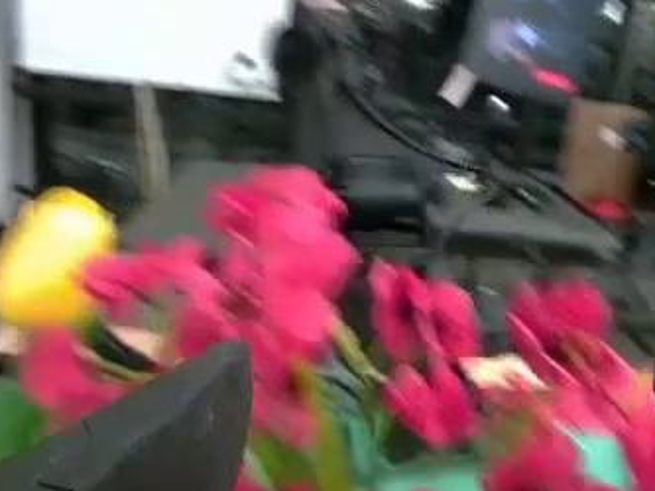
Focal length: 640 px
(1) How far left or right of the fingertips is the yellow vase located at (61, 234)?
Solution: 12.2 centimetres left
